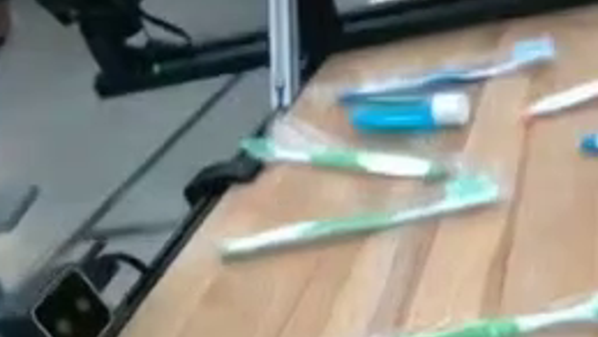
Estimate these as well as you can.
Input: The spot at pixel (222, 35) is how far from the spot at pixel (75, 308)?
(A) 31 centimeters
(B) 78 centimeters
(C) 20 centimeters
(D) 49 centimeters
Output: D
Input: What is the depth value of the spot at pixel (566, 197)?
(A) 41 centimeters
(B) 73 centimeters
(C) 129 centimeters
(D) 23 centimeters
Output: A
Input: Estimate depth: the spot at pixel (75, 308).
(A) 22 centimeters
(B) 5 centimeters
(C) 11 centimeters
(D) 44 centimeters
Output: D
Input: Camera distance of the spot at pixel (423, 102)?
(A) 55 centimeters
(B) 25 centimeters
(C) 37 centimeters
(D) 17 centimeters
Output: A
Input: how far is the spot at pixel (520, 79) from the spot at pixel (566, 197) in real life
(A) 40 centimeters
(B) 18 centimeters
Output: B
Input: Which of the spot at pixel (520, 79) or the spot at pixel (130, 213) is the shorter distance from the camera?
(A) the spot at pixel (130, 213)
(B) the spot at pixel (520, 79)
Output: B
